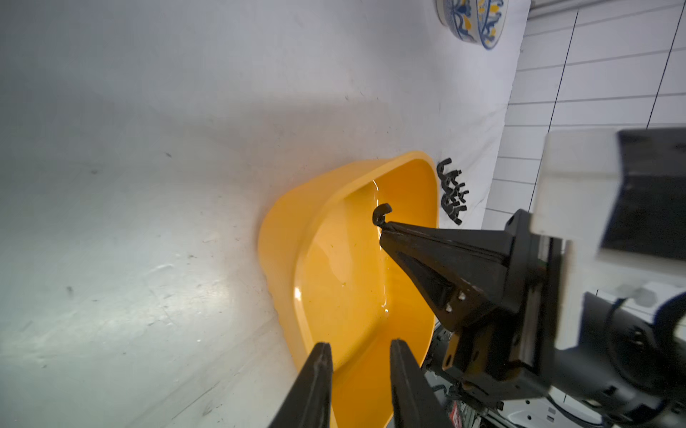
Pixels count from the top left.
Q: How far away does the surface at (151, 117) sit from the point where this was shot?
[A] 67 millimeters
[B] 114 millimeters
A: [B]
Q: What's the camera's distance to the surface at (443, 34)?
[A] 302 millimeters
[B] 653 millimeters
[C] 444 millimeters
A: [A]
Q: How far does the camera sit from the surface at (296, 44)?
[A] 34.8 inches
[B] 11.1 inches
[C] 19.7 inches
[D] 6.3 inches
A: [D]
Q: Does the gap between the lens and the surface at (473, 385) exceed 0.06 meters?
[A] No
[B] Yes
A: [B]
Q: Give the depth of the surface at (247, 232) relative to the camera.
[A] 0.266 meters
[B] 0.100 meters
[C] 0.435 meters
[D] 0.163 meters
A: [D]
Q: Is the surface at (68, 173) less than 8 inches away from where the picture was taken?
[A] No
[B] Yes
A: [B]
